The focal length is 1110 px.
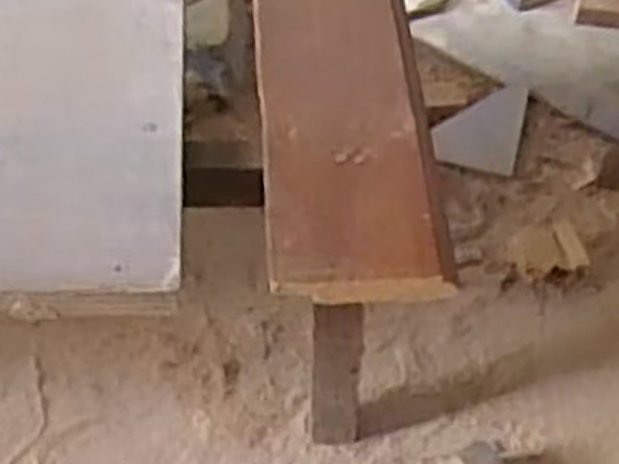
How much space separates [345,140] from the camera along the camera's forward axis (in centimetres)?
53.9

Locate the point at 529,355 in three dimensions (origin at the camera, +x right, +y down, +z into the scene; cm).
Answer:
(14.3, 8.1, 72.6)

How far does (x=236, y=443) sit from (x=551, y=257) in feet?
0.81

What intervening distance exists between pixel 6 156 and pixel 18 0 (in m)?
0.12

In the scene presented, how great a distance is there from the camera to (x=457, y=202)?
810mm

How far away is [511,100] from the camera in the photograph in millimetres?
873

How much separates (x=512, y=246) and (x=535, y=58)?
215 millimetres

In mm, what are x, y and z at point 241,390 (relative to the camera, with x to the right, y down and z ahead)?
(-44, 102, 702)

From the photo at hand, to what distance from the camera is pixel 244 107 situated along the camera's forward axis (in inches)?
34.44

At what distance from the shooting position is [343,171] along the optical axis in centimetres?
52.5

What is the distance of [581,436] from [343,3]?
300 mm

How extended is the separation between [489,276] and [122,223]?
347 millimetres

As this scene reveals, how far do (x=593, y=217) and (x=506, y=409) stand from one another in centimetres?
17.6

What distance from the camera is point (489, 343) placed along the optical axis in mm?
729

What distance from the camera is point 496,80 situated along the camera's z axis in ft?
2.91

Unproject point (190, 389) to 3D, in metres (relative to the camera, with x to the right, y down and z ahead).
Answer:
(-0.076, 0.101, 0.701)

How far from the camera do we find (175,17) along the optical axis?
1.933 ft

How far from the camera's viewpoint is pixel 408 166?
0.53 meters
